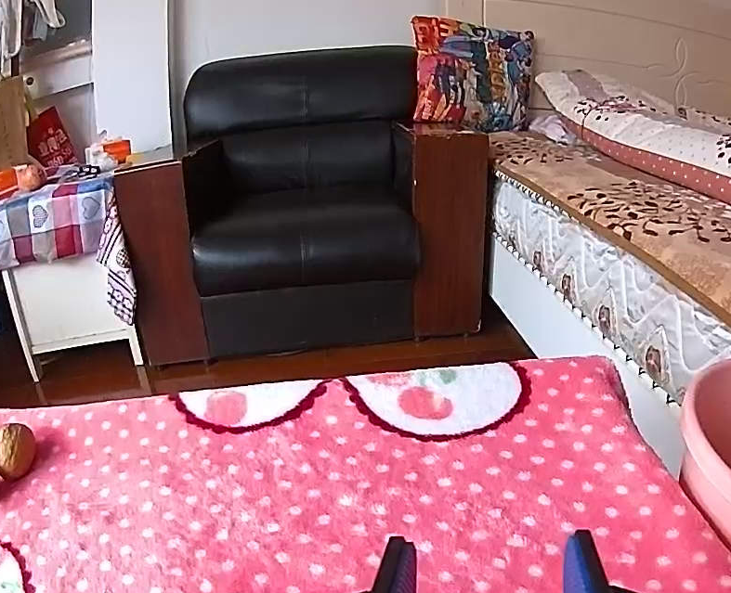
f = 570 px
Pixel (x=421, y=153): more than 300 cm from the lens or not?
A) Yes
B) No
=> B
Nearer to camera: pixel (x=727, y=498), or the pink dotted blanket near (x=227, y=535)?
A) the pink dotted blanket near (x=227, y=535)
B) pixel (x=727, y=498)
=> B
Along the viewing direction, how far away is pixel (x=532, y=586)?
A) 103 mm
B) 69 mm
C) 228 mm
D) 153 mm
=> C
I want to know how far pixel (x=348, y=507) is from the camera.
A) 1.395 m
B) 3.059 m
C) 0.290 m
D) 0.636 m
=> C
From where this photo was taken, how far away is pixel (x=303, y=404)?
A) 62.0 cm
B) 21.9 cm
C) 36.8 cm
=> C
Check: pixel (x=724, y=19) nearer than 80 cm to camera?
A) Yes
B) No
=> B
